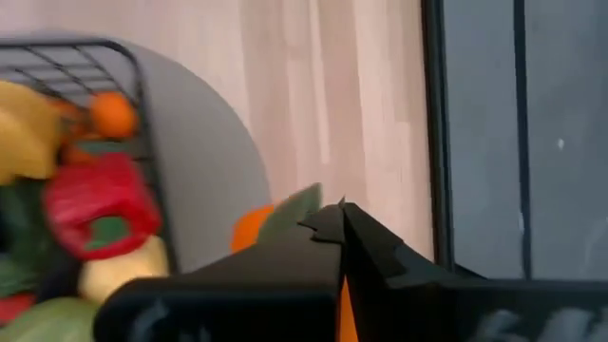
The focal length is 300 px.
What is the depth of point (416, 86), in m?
0.40
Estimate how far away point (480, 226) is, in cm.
145.8
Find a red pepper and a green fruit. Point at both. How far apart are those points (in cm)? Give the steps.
Red pepper: pixel (96, 190), depth ≈ 22.8 cm
Green fruit: pixel (58, 321), depth ≈ 21.9 cm
Difference in the image plane ≈ 9.9 cm
Depth difference = 22.8 - 21.9 = 0.9 cm
Total distance = √(difference in the image plane² + depth difference²) = √(9.9² + 0.9²) = 9.9 cm
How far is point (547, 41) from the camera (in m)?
1.52
